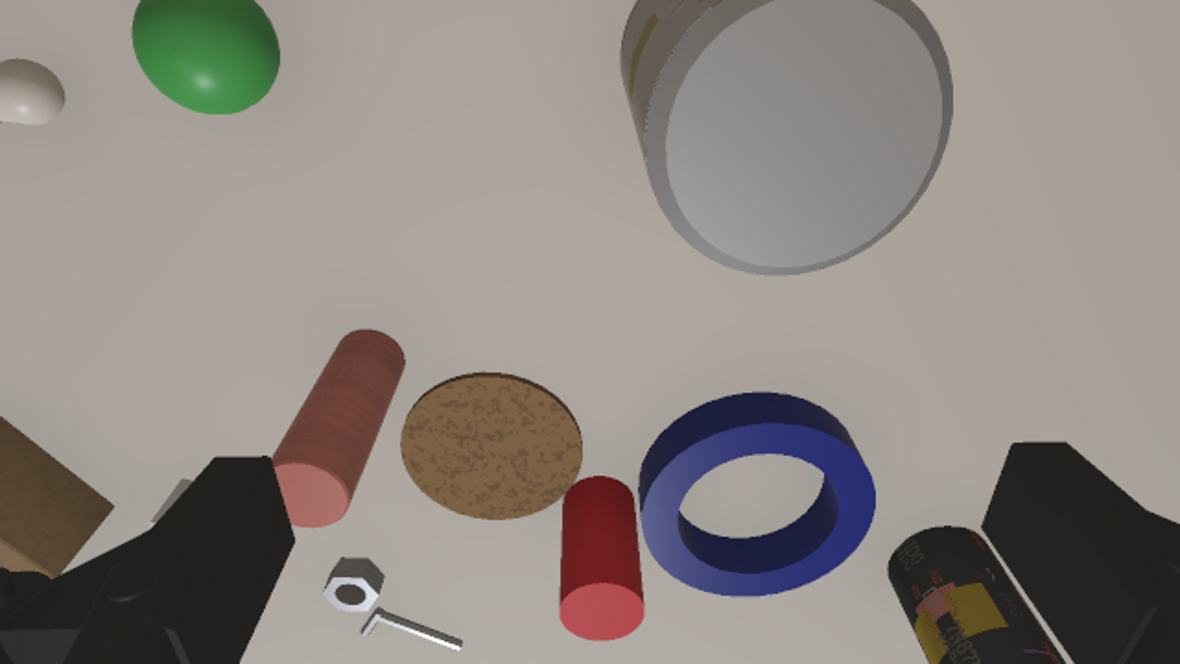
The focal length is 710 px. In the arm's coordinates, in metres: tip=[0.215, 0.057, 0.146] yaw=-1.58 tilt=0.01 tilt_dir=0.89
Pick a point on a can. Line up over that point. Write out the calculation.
Can: at (786, 122)
Where the gripper would land: (604, 141)
Gap right in the image: about 0.035 m
Gap up in the image: about 0.035 m
Image right, in the arm's axes = (cos(yaw), sin(yaw)) = (cos(-1.58), sin(-1.58)) = (-0.009, -1.000)
Image up, in the arm's axes = (-sin(yaw), cos(yaw)) = (1.000, -0.009)
Move = gap right * image right + gap up * image up = 0.035 * (-0.009, -1.000) + 0.035 * (1.000, -0.009) = (0.035, -0.035) m
New position = tip + move = (0.215, 0.057) + (0.035, -0.035) = (0.250, 0.022) m
Distance to move = sqrt(0.035^2 + (-0.035)^2) = 0.049 m
Lined up before moving (within 0.02 m)? 0.049 >= 0.02, so no
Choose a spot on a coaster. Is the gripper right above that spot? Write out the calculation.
Coaster: at (491, 445)
Where the gripper would land: (604, 141)
Gap right in the image: about -0.054 m
Gap up in the image: about -0.142 m
Image right, in the arm's axes = (cos(yaw), sin(yaw)) = (cos(-1.58), sin(-1.58)) = (-0.009, -1.000)
Image up, in the arm's axes = (-sin(yaw), cos(yaw)) = (1.000, -0.009)
Move = gap right * image right + gap up * image up = -0.054 * (-0.009, -1.000) + (-0.142) * (1.000, -0.009) = (-0.142, 0.055) m
New position = tip + move = (0.215, 0.057) + (-0.142, 0.055) = (0.073, 0.112) m
Distance to move = sqrt((-0.142)^2 + 0.055^2) = 0.152 m
Lined up (within 0.02 m)? 0.152 >= 0.02, so no
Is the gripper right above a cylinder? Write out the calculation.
Cylinder: at (338, 428)
Where the gripper would land: (604, 141)
Gap right in the image: about -0.096 m
Gap up in the image: about -0.082 m
Image right, in the arm's axes = (cos(yaw), sin(yaw)) = (cos(-1.58), sin(-1.58)) = (-0.009, -1.000)
Image up, in the arm's axes = (-sin(yaw), cos(yaw)) = (1.000, -0.009)
Move = gap right * image right + gap up * image up = -0.096 * (-0.009, -1.000) + (-0.082) * (1.000, -0.009) = (-0.081, 0.097) m
New position = tip + move = (0.215, 0.057) + (-0.081, 0.097) = (0.134, 0.154) m
Distance to move = sqrt((-0.081)^2 + 0.097^2) = 0.126 m
Lined up (within 0.02 m)? 0.126 >= 0.02, so no
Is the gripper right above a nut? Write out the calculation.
Nut: at (353, 592)
Where the gripper would land: (604, 141)
Gap right in the image: about -0.137 m
Gap up in the image: about -0.239 m
Image right, in the arm's axes = (cos(yaw), sin(yaw)) = (cos(-1.58), sin(-1.58)) = (-0.009, -1.000)
Image up, in the arm's axes = (-sin(yaw), cos(yaw)) = (1.000, -0.009)
Move = gap right * image right + gap up * image up = -0.137 * (-0.009, -1.000) + (-0.239) * (1.000, -0.009) = (-0.238, 0.139) m
New position = tip + move = (0.215, 0.057) + (-0.238, 0.139) = (-0.023, 0.196) m
Distance to move = sqrt((-0.238)^2 + 0.139^2) = 0.276 m
Lined up (within 0.02 m)? 0.276 >= 0.02, so no
